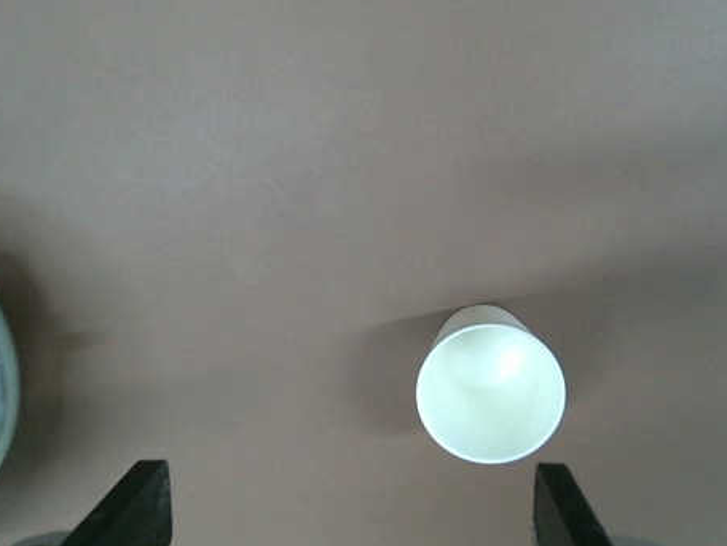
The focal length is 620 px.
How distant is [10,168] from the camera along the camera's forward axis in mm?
409

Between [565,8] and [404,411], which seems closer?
[565,8]

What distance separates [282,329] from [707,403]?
0.284 meters

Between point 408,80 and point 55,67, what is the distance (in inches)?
8.78

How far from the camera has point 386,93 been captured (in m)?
0.378

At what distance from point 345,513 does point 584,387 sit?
18.6 centimetres

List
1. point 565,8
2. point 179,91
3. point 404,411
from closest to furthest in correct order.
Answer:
point 565,8
point 179,91
point 404,411

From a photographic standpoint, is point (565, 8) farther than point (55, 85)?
No

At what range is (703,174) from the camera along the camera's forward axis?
369 mm

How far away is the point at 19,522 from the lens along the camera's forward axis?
0.459 metres

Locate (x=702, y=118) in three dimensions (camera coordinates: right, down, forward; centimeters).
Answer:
(20.6, -9.4, 36.3)

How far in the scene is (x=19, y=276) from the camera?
42.3 centimetres

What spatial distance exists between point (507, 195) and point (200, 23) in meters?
0.218

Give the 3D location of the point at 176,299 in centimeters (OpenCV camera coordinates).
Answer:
(-12.4, 1.7, 41.6)

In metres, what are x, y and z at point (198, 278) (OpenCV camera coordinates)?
(-0.108, 0.004, 0.412)

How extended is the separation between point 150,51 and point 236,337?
18.9 cm

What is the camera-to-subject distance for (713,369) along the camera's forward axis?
1.284 feet

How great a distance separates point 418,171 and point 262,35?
0.415 ft

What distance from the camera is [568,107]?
0.369 metres

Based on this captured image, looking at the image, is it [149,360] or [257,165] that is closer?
[257,165]

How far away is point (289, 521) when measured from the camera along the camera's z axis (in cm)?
44.0

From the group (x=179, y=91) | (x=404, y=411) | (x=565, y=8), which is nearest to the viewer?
(x=565, y=8)

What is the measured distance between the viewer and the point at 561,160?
0.375 meters
